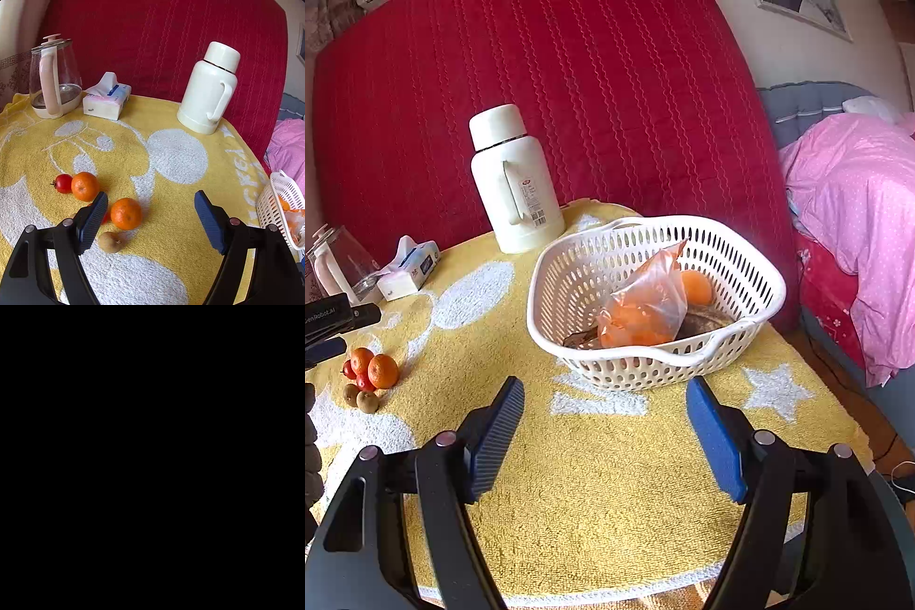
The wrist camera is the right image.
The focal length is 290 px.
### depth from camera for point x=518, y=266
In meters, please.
About 0.397 meters from the camera.

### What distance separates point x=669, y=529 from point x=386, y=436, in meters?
Estimated: 0.259 meters.

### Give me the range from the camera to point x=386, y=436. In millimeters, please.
195 millimeters, roughly.

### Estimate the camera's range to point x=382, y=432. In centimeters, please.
19.8 centimeters.

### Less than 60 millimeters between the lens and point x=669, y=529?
No.

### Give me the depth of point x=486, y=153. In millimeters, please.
Estimated at 370 millimeters.

